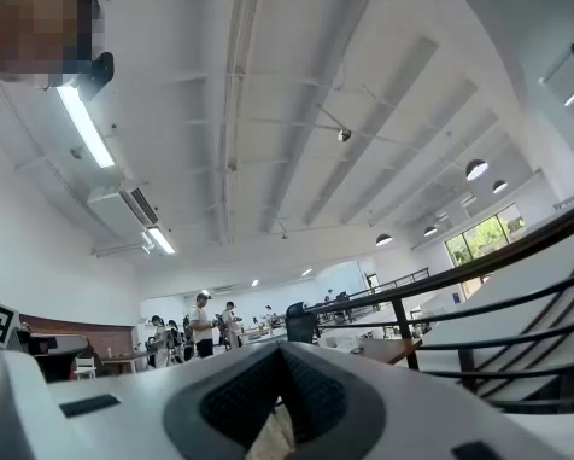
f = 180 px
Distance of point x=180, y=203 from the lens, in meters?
3.228 meters

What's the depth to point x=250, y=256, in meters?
5.152 meters

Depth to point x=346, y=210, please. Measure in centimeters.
600.3 centimeters

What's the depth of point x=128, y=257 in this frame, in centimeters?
378.9 centimeters

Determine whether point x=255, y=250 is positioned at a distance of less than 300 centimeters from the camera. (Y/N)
N

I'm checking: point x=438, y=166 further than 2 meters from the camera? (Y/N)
Y

